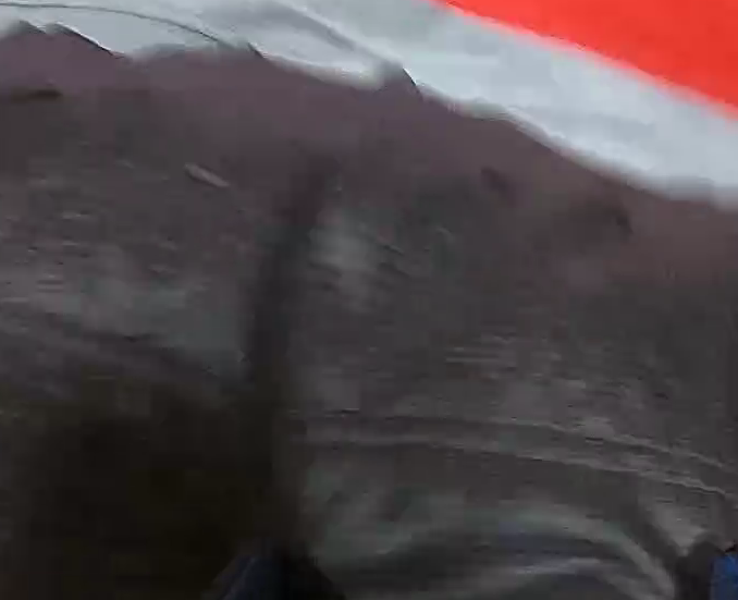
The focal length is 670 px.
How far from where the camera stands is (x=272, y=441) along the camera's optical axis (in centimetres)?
12.6

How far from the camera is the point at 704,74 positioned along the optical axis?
474 mm

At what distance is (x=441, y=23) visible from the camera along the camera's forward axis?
441 millimetres

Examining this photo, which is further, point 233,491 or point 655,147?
point 655,147

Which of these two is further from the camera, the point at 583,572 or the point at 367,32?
the point at 367,32

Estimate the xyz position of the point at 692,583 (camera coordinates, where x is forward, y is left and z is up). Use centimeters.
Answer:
(10.5, -5.9, -5.2)

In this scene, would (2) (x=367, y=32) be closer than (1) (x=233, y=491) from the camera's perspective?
No

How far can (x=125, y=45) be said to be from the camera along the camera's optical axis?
1.200 ft

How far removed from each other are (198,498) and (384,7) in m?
0.40

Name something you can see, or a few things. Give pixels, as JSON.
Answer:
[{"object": "jacket", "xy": [482, 362]}]

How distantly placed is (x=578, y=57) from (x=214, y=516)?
0.43m

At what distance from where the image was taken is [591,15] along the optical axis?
49.1 cm

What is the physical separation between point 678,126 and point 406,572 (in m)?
0.37

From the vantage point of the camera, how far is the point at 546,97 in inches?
15.03

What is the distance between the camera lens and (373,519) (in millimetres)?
114

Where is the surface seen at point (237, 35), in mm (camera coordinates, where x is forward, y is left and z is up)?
(382, 84, 160)

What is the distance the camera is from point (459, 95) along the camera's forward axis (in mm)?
368

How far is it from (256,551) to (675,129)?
1.237ft
